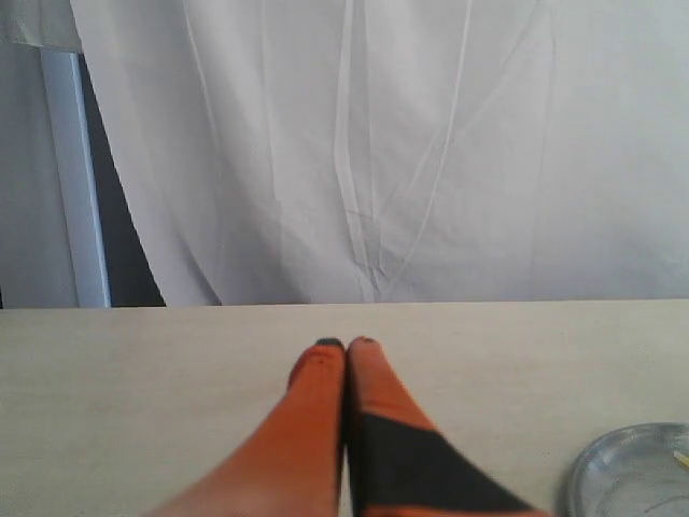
(1) Where in the image can you see the pale post?
Solution: (81, 173)
(2) How far does the camera sit from point (407, 268)?
Solution: 83.8 centimeters
